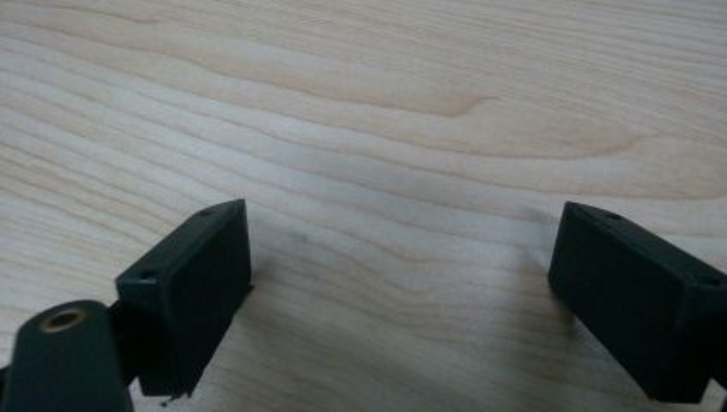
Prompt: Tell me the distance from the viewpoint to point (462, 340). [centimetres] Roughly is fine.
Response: 9 cm

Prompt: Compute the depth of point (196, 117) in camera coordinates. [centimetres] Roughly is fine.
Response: 13 cm

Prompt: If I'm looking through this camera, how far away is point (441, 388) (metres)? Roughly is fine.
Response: 0.09 m

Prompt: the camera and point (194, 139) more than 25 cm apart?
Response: no

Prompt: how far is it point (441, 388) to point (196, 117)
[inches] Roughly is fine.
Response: 4 in

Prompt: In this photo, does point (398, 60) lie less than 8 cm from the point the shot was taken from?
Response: no

